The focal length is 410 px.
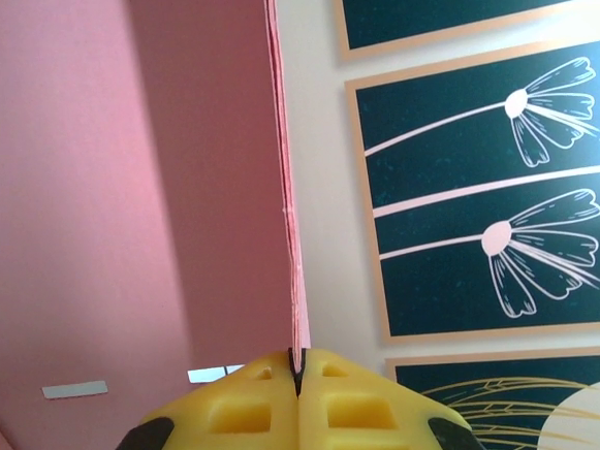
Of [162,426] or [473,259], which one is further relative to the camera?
[473,259]

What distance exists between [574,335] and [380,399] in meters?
0.53

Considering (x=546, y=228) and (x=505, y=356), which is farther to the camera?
(x=505, y=356)

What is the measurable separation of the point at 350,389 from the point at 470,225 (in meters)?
0.45

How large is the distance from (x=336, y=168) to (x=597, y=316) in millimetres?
348

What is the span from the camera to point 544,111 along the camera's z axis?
0.43 m

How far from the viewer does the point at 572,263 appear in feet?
1.53

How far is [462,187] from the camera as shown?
467 millimetres

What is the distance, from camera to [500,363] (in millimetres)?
510

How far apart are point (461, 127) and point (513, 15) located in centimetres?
11.9

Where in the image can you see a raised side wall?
(116,180)

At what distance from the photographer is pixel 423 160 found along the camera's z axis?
46.7 cm

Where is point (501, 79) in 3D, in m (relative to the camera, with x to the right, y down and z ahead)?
(0.213, -0.154, 0.434)

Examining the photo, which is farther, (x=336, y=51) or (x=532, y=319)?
(x=532, y=319)

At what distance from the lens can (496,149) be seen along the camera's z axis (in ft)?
1.48

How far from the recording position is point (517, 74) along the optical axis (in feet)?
1.41

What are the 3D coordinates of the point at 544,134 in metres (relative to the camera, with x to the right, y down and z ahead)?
(0.262, -0.097, 0.440)

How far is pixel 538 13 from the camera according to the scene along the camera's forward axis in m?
0.41
